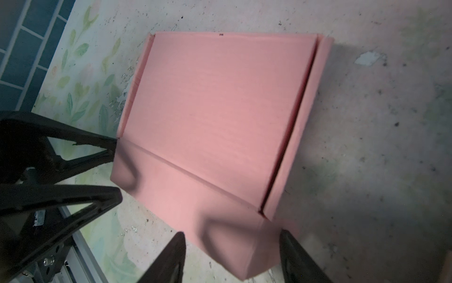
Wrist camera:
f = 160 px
> Relative to the claw's center line in the wrist camera, how far up or down is the pink box at x=222, y=92?
A: 7 cm down
B: 7 cm up
B: 7 cm up
> How much approach distance remains between the fingertips and the pink box at x=222, y=92?
A: 3 cm
B: 15 cm
C: 9 cm
D: 5 cm
D: 5 cm
